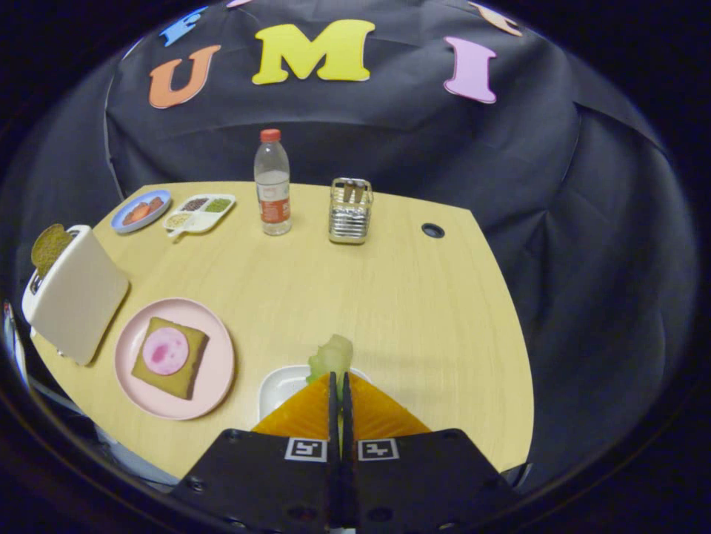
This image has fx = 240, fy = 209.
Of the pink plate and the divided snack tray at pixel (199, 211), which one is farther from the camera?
divided snack tray
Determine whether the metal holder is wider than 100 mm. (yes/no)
No
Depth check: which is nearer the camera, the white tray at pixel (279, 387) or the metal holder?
white tray
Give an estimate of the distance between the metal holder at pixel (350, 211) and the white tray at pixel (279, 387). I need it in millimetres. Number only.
335
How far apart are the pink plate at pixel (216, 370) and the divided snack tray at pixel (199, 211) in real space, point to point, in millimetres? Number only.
428
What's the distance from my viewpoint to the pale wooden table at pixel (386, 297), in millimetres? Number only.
368
